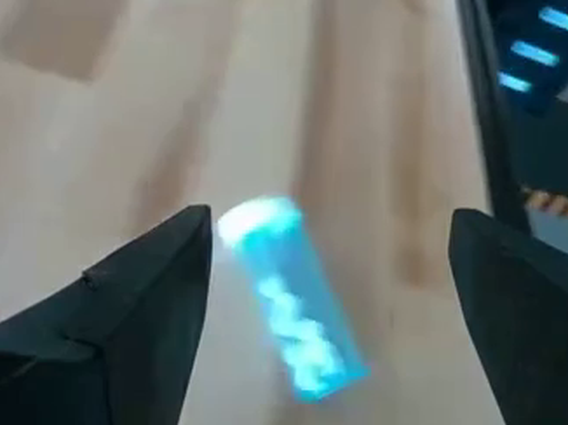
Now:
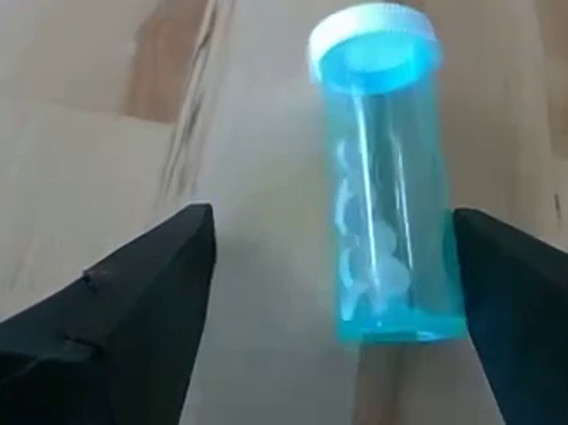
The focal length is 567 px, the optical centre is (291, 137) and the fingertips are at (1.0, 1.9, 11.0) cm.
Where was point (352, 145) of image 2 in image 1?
[272, 274]
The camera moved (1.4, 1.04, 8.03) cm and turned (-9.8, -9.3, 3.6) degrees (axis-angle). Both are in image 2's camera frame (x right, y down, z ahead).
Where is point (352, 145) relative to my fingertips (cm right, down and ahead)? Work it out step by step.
Match in image 1: (272, 274)
Lens distortion: small
Corrected for the turn = (272, 274) rotated by (9.8, 9.3, -3.6) degrees = (369, 173)
Parallax in y = 173 − 145 = 28 px
Pixels from centre = 173 − 137 = 36 px
Depth = (focal length × move down − pixels from centre × move ahead) ÷ parallax = (567 × 1.04 − 36 × 8.03) ÷ 28 = (589.68 − 289.08) ÷ 28 = 300.6 ÷ 28 = 10.7 cm
Right of the camera = (x − centre x) × depth ÷ focal length = (352 − 291) × 10.7 ÷ 567 = 1.2 cm
Down from the camera = (y − centre y) × depth ÷ focal length = (145 − 137) × 10.7 ÷ 567 = 0.2 cm
Offset = (right, down, depth) − fingertips = (1.2, 0.2, 10.7) − (1.0, 1.9, 11.0) = (0.2, -1.7, -0.3) cm
If I closed now, would that point be between the fingertips? maybe
